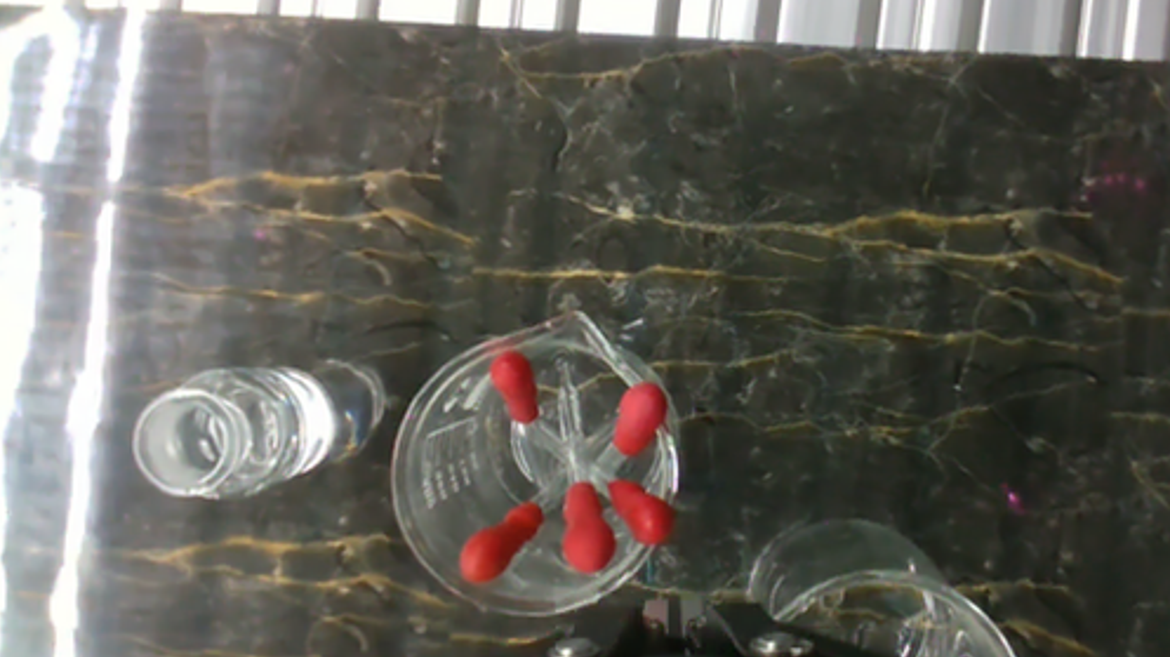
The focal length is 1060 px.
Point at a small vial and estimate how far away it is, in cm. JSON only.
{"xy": [246, 427], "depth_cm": 36.2}
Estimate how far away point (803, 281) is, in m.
0.421
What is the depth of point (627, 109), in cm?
42.3
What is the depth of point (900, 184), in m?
0.420
